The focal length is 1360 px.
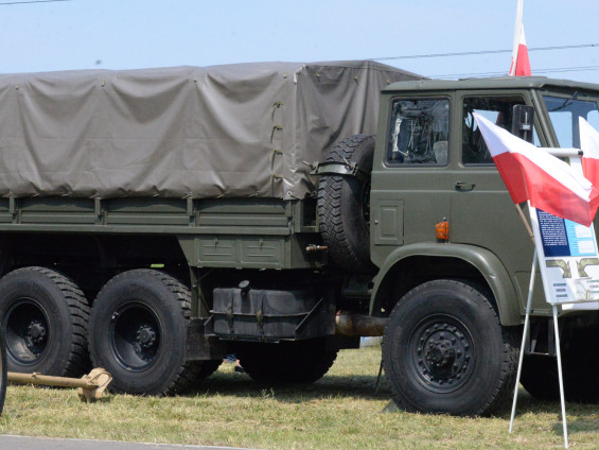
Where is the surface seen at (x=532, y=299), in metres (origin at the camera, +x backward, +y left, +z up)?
(-11.35, -1.96, -0.63)

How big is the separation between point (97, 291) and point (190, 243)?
183 cm

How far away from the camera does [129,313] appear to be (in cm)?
1394

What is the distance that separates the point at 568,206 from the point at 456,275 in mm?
1713

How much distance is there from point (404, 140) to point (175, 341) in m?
3.12

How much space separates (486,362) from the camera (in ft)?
37.4

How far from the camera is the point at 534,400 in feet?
43.9

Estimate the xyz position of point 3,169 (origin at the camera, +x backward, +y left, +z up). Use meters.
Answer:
(-14.33, 3.06, 0.58)

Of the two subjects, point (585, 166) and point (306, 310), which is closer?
point (585, 166)

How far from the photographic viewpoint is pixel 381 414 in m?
12.0

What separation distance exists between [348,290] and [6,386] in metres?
3.35

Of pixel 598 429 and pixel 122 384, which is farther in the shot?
pixel 122 384

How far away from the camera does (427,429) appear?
36.1 ft

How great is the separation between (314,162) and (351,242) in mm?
889

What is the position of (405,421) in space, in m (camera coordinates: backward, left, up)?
(-11.43, -0.89, -1.66)

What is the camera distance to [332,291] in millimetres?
13251

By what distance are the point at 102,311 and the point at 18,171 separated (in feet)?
5.62

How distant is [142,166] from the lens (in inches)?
531

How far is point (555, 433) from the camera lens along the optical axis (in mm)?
10926

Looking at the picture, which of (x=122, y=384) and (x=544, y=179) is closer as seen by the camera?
(x=544, y=179)

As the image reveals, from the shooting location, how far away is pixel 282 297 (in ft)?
42.2
